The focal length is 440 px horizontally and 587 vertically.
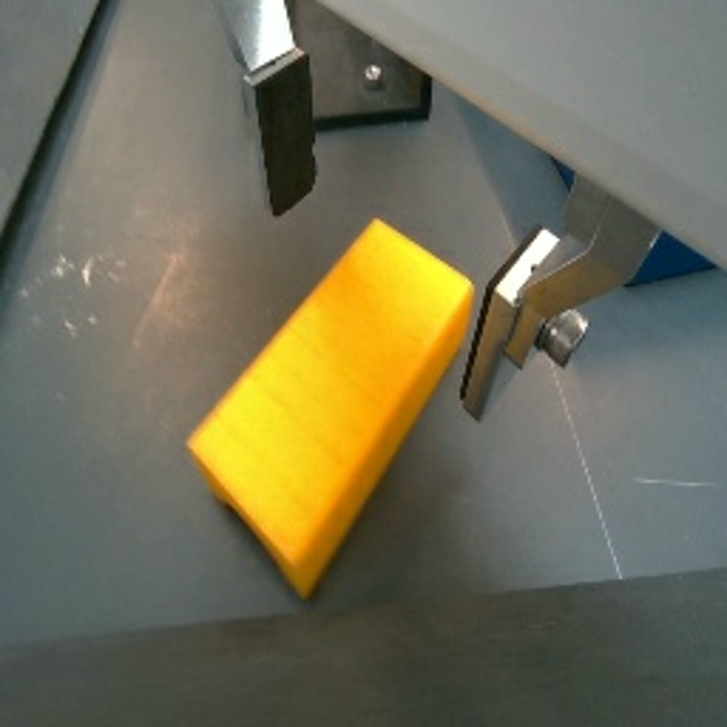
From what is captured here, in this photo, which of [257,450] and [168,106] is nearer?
[257,450]

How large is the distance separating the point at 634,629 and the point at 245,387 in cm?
12.4

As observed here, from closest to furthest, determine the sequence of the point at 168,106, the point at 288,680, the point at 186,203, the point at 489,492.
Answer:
the point at 288,680 → the point at 489,492 → the point at 186,203 → the point at 168,106

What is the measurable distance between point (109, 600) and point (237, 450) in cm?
6.0

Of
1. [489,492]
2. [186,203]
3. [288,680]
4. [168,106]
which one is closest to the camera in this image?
[288,680]

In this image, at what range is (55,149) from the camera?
0.858 ft

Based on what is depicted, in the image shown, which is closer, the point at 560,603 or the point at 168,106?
the point at 560,603

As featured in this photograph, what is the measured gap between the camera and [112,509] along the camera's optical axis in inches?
6.32

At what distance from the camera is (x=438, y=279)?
0.167 metres

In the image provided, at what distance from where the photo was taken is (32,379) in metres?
0.188

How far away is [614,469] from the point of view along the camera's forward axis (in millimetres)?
161

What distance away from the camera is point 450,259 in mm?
211

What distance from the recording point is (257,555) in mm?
152

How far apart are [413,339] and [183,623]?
10.4cm

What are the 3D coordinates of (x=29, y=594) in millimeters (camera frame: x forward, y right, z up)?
(148, -110, -59)

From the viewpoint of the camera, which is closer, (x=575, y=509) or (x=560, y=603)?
(x=560, y=603)

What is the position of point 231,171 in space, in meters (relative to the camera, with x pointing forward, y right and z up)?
(0.247, -0.069, 0.080)

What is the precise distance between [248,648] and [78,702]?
4.2 centimetres

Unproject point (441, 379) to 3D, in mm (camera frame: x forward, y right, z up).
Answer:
(182, 35, -5)

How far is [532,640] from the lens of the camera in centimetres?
11.6

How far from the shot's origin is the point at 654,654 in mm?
108

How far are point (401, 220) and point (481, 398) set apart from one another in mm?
108
